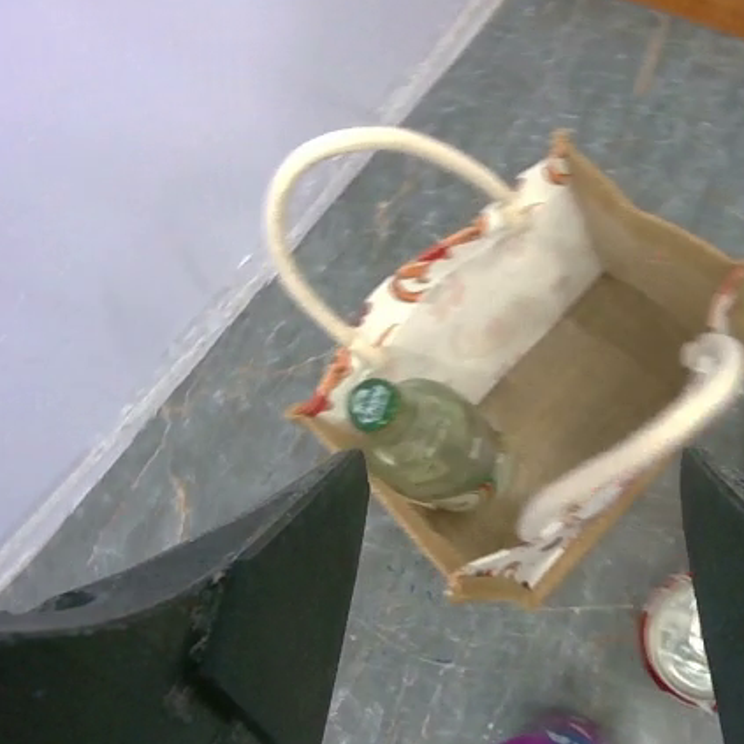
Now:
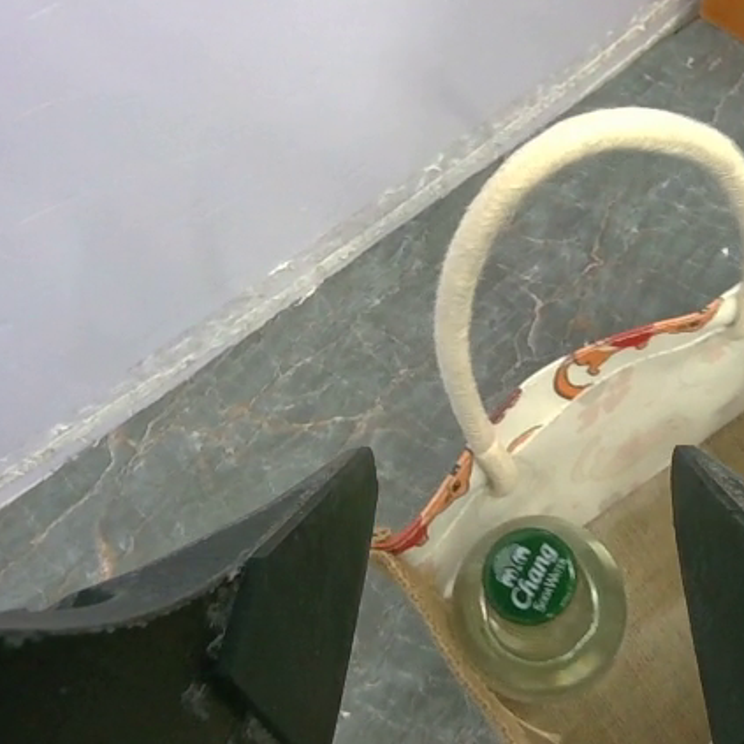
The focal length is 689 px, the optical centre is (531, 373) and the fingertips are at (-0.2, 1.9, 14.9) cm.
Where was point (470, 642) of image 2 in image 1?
[374, 467]
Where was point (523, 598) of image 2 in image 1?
[368, 417]
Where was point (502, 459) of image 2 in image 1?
[368, 348]
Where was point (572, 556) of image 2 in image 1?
[397, 389]
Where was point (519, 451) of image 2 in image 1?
[389, 342]
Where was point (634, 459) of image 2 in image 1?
[505, 338]
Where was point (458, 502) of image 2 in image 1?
[348, 380]
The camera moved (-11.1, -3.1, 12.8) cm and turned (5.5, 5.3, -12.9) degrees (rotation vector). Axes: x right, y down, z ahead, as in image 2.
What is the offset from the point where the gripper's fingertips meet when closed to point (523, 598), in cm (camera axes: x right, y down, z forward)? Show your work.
Same point in image 1: (368, 417)
Lens distortion: small
Without the rotation = (368, 417) rotated by (-5.5, -5.3, 12.9) degrees = (284, 439)
Shift in x = 284 - 523 = -239 px
Pixels from centre = 284 - 531 = -247 px
Depth = (focal length × move right - pixels from centre × move ahead) / shift = (689 × (-11.1) - (-247) × 12.8) / (-239) = (-7647.9 - (-3161.6)) / (-239) = -4486.3 / (-239) = 18.8 cm
Right of the camera = (x - centre x) × depth / focal length = (523 - 531) × 18.8 / 689 = -0.2 cm
Down from the camera = (y - centre y) × depth / focal length = (598 - 373) × 18.8 / 689 = 6.1 cm
From the fingertips = (right, down, depth) - fingertips = (-0.2, 6.1, 18.8) - (-0.2, 1.9, 14.9) = (0.0, 4.2, 3.9) cm
Is that point where the fingertips would close? no
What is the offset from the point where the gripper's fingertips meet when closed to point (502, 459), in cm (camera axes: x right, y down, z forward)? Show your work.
Same point in image 1: (368, 348)
Lens distortion: small
Without the rotation = (368, 348) rotated by (-5.5, -5.3, 12.9) degrees = (302, 370)
Shift in x = 302 - 502 = -200 px
Pixels from centre = 302 - 531 = -229 px
Depth = (focal length × move right - pixels from centre × move ahead) / shift = (689 × (-11.1) - (-229) × 12.8) / (-200) = (-7647.9 - (-2931.2)) / (-200) = -4716.7 / (-200) = 23.6 cm
Right of the camera = (x - centre x) × depth / focal length = (502 - 531) × 23.6 / 689 = -1.0 cm
Down from the camera = (y - centre y) × depth / focal length = (459 - 373) × 23.6 / 689 = 2.9 cm
From the fingertips = (right, down, depth) - fingertips = (-1.0, 2.9, 23.6) - (-0.2, 1.9, 14.9) = (-0.8, 1.0, 8.7) cm
Is that point where the fingertips would close? no
